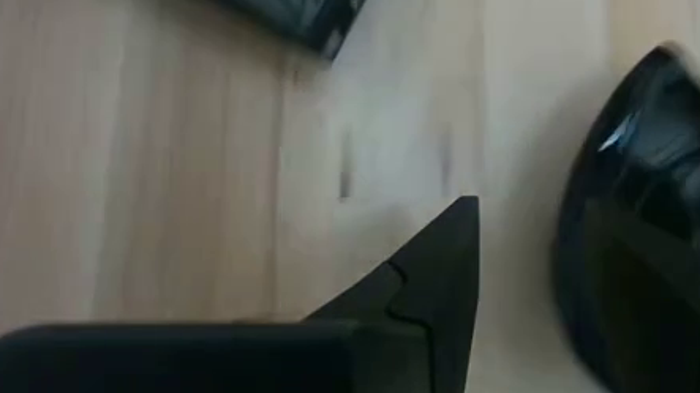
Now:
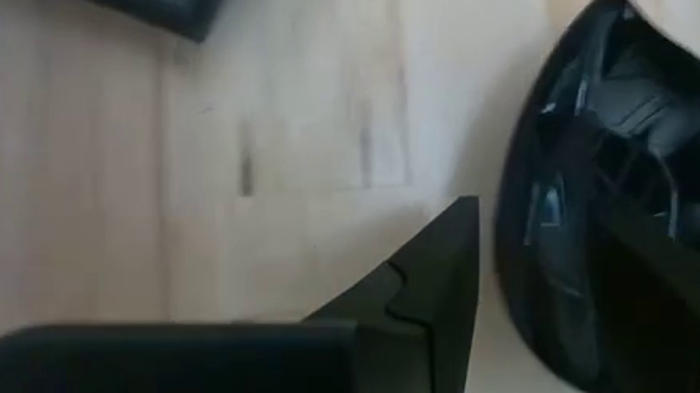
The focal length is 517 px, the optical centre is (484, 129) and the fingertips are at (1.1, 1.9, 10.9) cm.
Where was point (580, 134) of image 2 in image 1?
[636, 170]
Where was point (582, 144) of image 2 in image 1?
[637, 179]
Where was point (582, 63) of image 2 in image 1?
[635, 108]
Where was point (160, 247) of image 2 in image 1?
[269, 243]
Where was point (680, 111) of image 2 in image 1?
out of view
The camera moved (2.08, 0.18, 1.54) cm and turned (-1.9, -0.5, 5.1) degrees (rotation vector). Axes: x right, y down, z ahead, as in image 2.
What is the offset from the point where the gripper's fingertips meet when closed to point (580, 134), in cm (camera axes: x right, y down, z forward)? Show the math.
In image 1: (636, 170)
Lens distortion: small
With the camera's turn undone = (636, 170) rotated by (1.9, 0.5, -5.1) degrees = (643, 139)
Parallax in x = 643 - 580 = 63 px
Pixels from centre = 643 - 484 = 159 px
Depth = (focal length * move right - pixels from centre * move ahead) / parallax = (517 * 2.08 - 159 * 1.54) / 63 = (1075.36 - 244.86) / 63 = 830.5 / 63 = 13.2 cm
Right of the camera = (x - centre x) * depth / focal length = (580 - 484) * 13.2 / 517 = 2.5 cm
Down from the camera = (y - centre y) * depth / focal length = (134 - 129) * 13.2 / 517 = 0.1 cm
Offset = (right, down, depth) - fingertips = (2.5, 0.1, 13.2) - (1.1, 1.9, 10.9) = (1.4, -1.8, 2.3) cm
Would the fingertips close on that exact spot? no
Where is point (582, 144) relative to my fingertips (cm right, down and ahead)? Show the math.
In image 1: (637, 179)
Lens distortion: small
With the camera's turn undone = (637, 179) rotated by (1.9, 0.5, -5.1) degrees = (645, 148)
Parallax in x = 645 - 582 = 63 px
Pixels from centre = 645 - 484 = 161 px
Depth = (focal length * move right - pixels from centre * move ahead) / parallax = (517 * 2.08 - 161 * 1.54) / 63 = (1075.36 - 247.94) / 63 = 827.42 / 63 = 13.1 cm
Right of the camera = (x - centre x) * depth / focal length = (582 - 484) * 13.1 / 517 = 2.5 cm
Down from the camera = (y - centre y) * depth / focal length = (144 - 129) * 13.1 / 517 = 0.4 cm
Offset = (right, down, depth) - fingertips = (2.5, 0.4, 13.1) - (1.1, 1.9, 10.9) = (1.4, -1.5, 2.2) cm
Would the fingertips close on that exact spot? no
